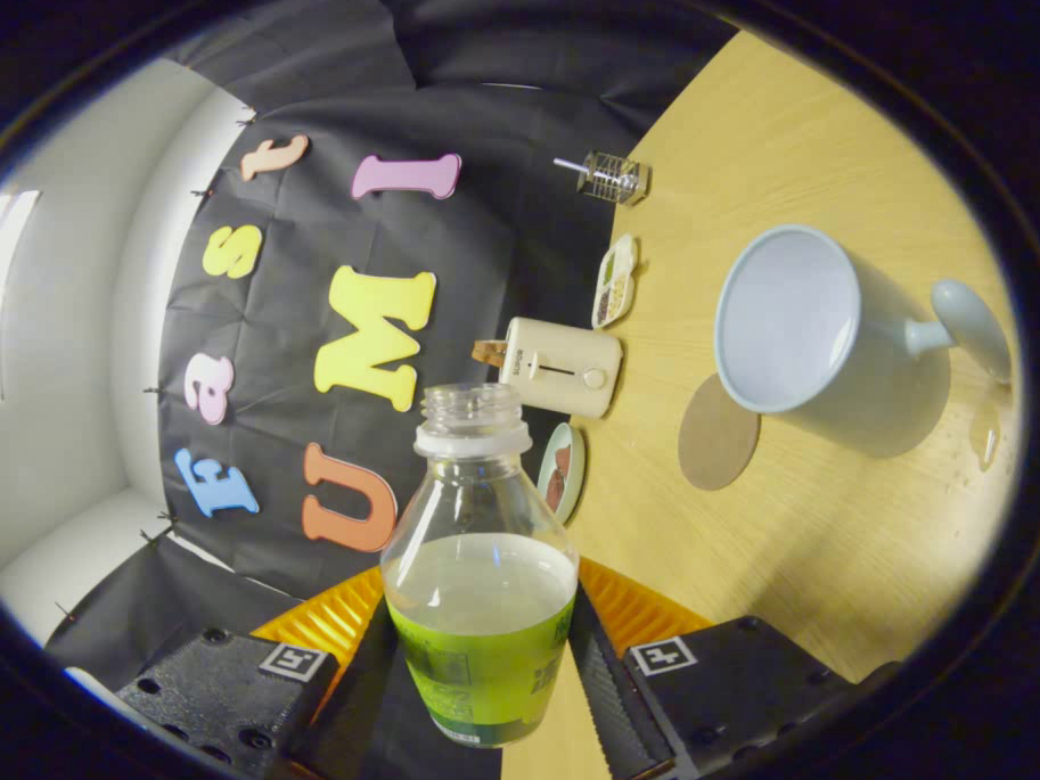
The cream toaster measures 160 millimetres across.
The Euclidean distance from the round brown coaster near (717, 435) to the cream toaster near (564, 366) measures 248 millimetres.
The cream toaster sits 468 millimetres from the camera.
